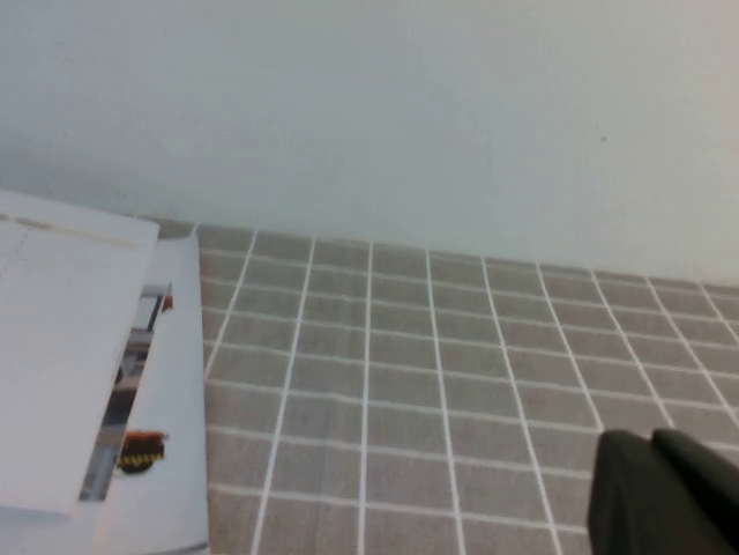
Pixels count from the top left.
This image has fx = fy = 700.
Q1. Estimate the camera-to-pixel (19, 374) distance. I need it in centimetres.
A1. 36

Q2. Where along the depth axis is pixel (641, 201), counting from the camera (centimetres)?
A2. 59

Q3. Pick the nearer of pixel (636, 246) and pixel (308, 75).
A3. pixel (308, 75)

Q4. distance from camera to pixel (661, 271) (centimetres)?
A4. 63

